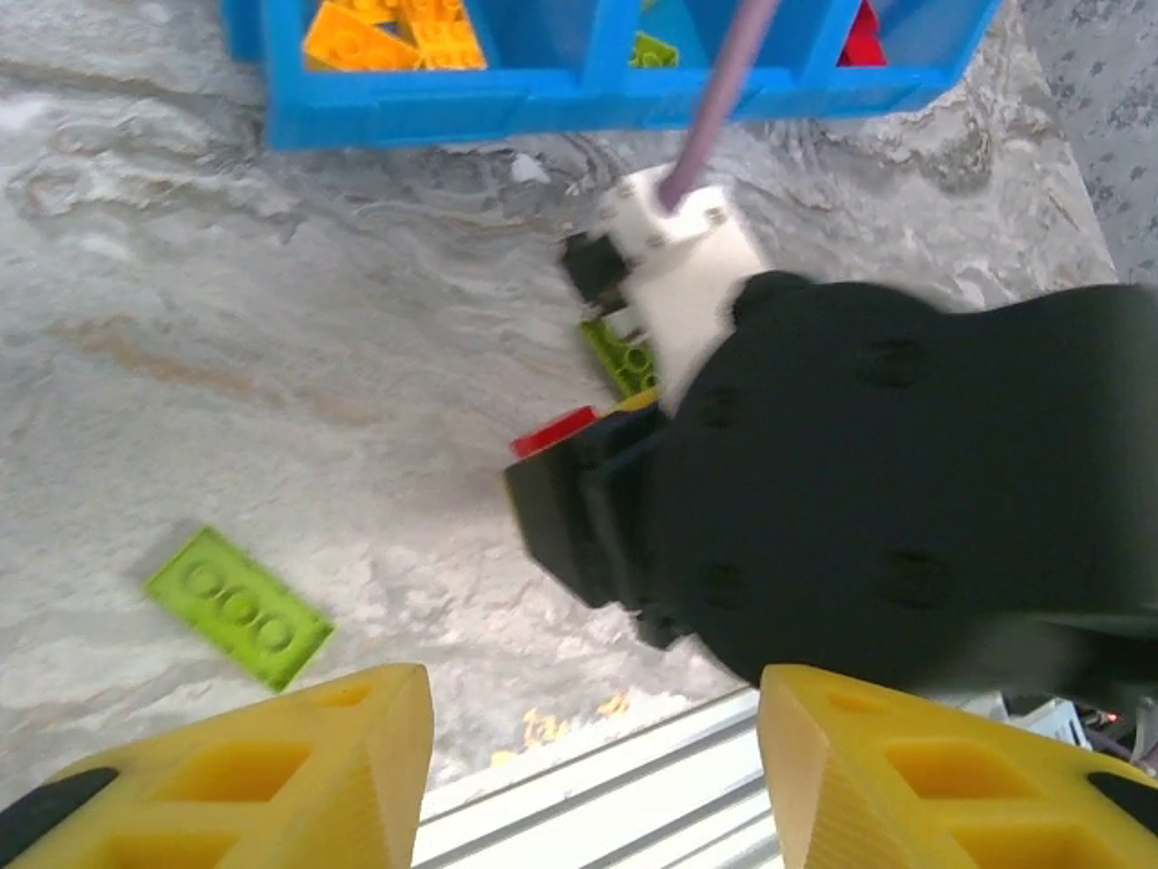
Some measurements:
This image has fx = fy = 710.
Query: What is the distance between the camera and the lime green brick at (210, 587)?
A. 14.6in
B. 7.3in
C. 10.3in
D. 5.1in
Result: C
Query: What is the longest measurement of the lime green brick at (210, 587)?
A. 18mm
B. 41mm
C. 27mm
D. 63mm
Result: D
